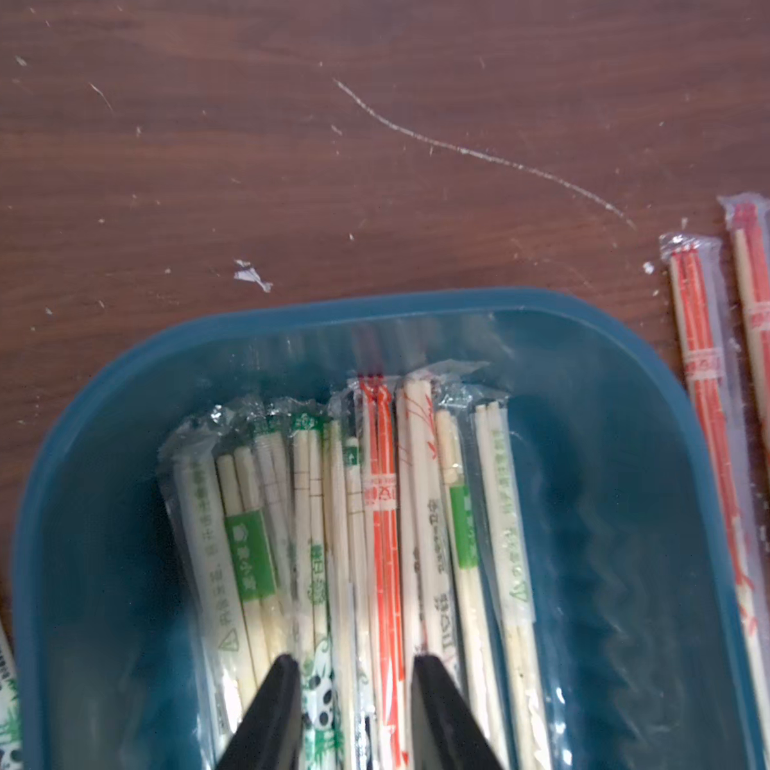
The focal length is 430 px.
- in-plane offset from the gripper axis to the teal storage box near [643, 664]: right by 88 mm, then down by 34 mm
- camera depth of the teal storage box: 131 mm
